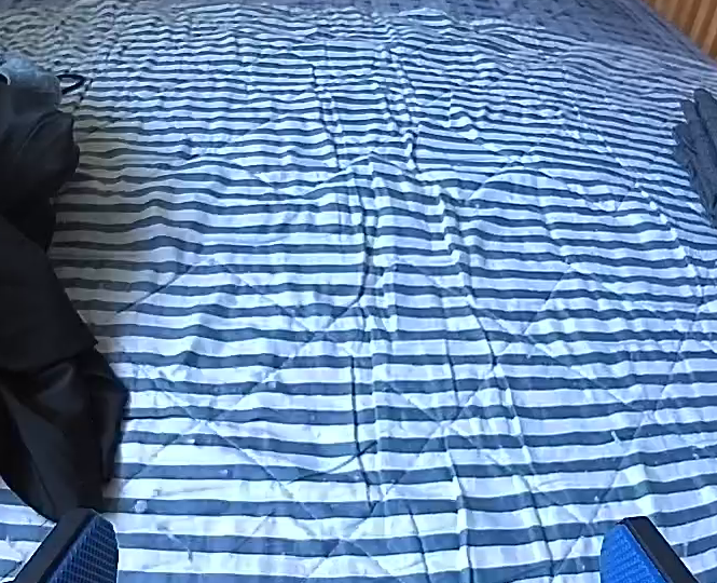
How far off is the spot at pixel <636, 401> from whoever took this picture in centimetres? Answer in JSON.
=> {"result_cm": 43.5}
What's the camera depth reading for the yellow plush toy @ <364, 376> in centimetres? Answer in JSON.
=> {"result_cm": null}
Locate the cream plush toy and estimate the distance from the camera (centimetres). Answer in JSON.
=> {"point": null, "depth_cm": null}
